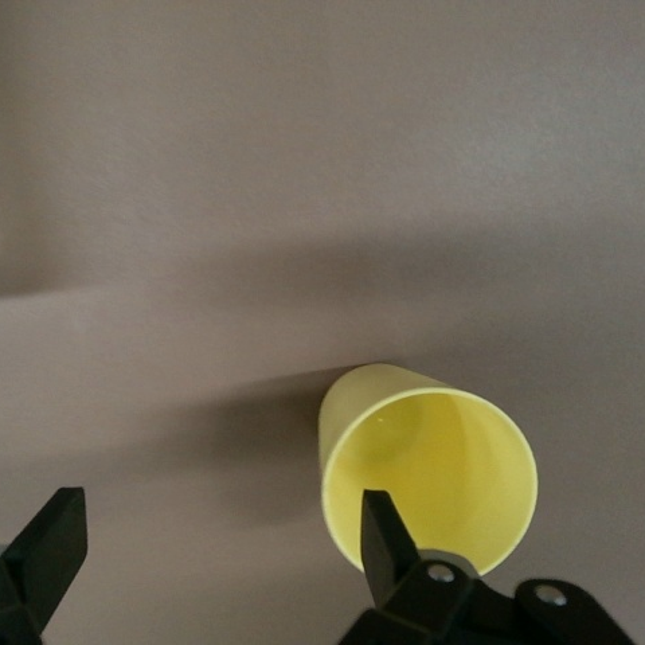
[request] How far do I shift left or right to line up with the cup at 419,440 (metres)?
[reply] right: 0.092 m
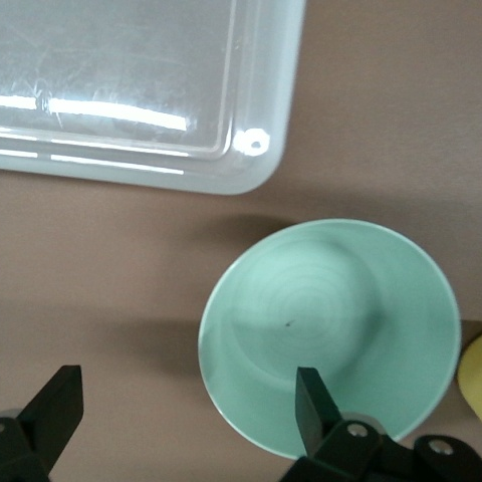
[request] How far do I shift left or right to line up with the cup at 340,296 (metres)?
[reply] right: 0.081 m
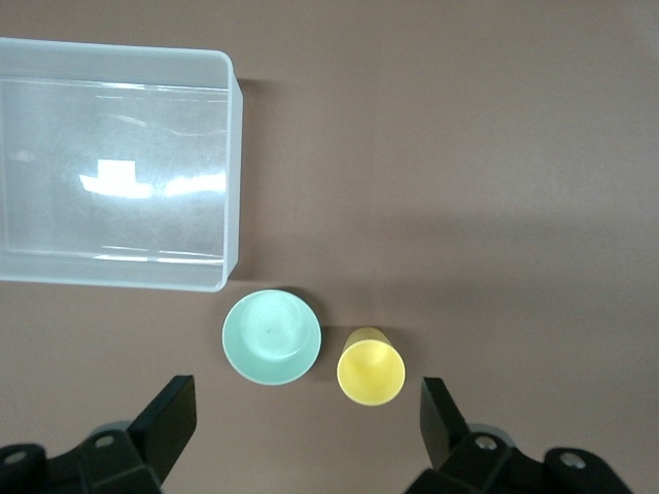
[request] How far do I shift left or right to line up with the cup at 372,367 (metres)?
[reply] right: 0.060 m
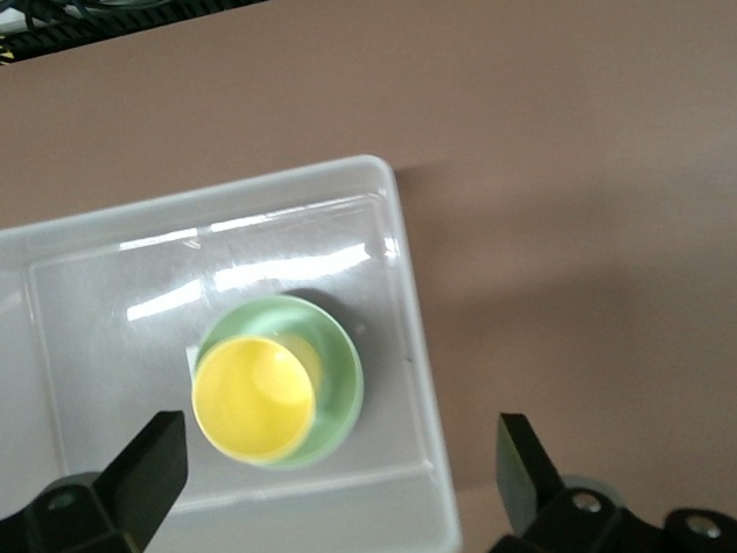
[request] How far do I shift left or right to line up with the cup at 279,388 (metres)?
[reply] left: 0.057 m
